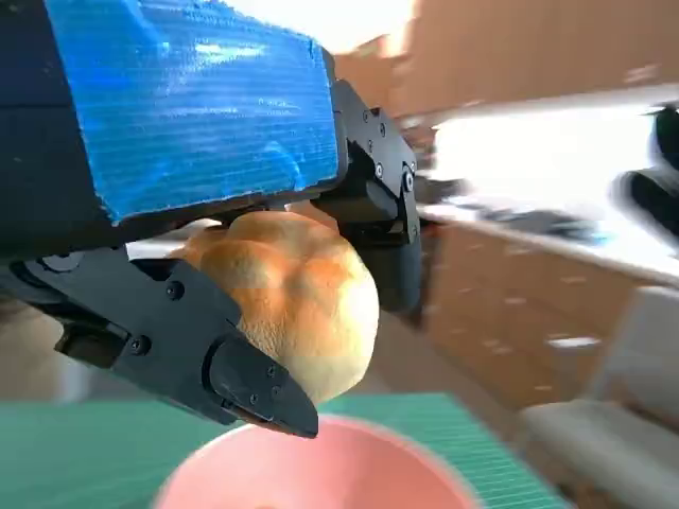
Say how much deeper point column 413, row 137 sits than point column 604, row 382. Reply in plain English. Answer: About 2.37 m.
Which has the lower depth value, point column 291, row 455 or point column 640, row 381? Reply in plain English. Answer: Pretty sure it's point column 291, row 455.
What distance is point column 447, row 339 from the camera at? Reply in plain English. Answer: 2.54 m from the camera.
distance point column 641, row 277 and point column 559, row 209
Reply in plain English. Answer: Close to 0.83 m.
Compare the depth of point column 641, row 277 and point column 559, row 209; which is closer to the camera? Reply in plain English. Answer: Point column 641, row 277 is the nearer one.
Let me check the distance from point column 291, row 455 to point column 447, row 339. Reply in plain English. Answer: Estimated: 2.35 m.
